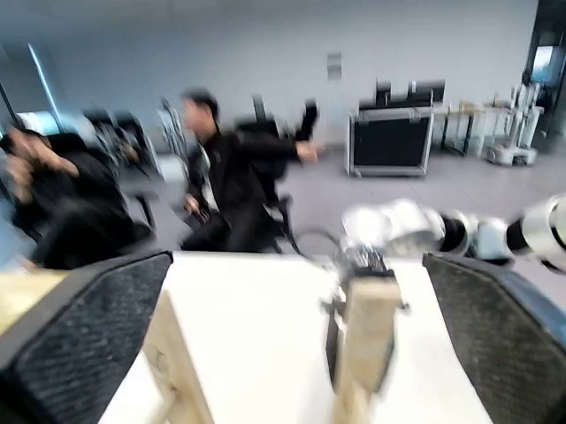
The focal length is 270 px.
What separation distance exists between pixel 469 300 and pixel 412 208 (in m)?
0.32

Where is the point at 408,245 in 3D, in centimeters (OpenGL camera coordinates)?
(15.5, -1.6, -35.8)

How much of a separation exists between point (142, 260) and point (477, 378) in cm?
9.4

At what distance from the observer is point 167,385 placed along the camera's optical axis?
25.8 centimetres

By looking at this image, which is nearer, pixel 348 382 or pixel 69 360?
pixel 69 360

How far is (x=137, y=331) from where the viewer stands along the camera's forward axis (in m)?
0.07

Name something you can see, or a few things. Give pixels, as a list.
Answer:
- dark wheeled case [389, 140]

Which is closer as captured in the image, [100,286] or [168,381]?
[100,286]

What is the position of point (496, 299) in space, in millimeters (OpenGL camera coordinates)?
(47, -15, -61)

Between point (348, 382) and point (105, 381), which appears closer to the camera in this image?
point (105, 381)

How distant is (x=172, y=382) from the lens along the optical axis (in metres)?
0.26

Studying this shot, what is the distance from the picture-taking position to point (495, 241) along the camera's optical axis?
36.5cm

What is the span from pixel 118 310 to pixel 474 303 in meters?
0.09

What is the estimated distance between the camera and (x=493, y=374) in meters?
0.06

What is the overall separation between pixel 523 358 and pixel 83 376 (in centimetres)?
8.8

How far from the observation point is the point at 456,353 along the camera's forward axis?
0.08 metres

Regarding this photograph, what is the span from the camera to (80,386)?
53 mm

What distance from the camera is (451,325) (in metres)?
0.08
